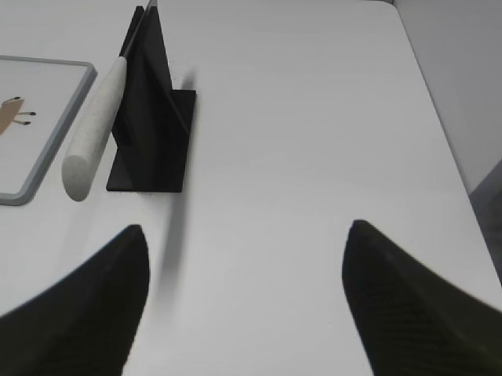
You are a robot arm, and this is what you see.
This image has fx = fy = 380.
Taken left-right from the claw, the handle is located four inches left.
The fingertips would draw even with the handle after a forward move of six inches.
